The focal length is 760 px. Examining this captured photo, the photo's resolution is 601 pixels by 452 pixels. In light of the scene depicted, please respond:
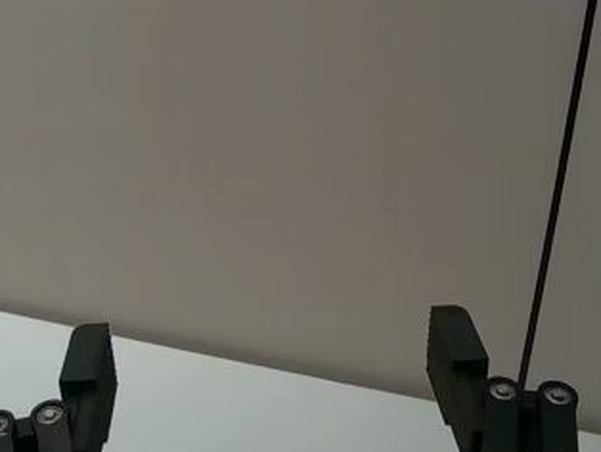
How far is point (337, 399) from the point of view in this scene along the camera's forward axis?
46.7 centimetres

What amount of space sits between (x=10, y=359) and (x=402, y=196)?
269mm

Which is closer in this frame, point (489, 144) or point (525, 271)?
point (489, 144)

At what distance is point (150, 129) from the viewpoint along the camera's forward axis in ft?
1.42

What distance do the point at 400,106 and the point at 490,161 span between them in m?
0.05

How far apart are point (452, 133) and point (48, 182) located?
253 millimetres

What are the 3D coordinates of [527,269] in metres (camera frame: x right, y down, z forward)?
(0.121, 0.022, 0.419)

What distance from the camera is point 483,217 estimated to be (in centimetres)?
40.9

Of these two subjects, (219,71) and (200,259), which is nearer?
(219,71)

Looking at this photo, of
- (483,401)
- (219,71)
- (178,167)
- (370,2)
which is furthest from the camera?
(178,167)

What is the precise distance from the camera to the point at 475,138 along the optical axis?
0.39m

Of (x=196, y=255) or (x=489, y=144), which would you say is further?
(x=196, y=255)

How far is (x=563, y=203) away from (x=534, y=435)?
0.27 meters

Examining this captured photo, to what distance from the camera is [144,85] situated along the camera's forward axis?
419mm

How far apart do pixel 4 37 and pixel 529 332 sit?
0.35 meters

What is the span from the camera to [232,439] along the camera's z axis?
437 millimetres

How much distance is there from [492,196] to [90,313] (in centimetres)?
28.0

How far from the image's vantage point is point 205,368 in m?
0.48

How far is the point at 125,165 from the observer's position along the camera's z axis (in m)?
0.45

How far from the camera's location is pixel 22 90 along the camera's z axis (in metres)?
0.44

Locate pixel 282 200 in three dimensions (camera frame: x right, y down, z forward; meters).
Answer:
(-0.011, -0.016, 0.435)

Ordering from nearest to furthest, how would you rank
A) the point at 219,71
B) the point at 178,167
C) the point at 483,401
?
the point at 483,401
the point at 219,71
the point at 178,167

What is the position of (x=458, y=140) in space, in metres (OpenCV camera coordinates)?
(0.081, -0.044, 0.390)
